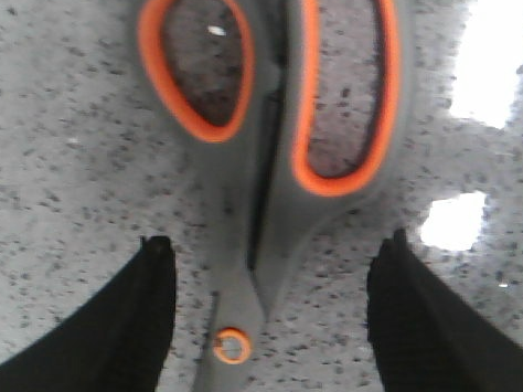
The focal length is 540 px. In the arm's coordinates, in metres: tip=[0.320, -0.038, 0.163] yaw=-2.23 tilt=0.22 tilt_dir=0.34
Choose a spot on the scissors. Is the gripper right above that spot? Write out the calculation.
Scissors: pixel (268, 199)
Spot straight below the gripper: (294, 214)
Gap right in the picture: about -0.007 m
Gap up in the picture: about 0.003 m
Picture right, in the arm's axes = (cos(yaw), sin(yaw)) = (cos(-2.23), sin(-2.23)) = (-0.612, -0.790)
Picture up, in the arm's axes = (-sin(yaw), cos(yaw)) = (0.790, -0.612)
Move = gap right * picture right + gap up * picture up = -0.007 * (-0.612, -0.790) + 0.003 * (0.790, -0.612) = (0.007, 0.004) m
Goal = tip + move = (0.320, -0.038) + (0.007, 0.004) = (0.327, -0.034) m
Distance to move = sqrt(0.007^2 + 0.004^2) = 0.008 m
Lined up (within 0.02 m)? 0.008 < 0.02, so yes
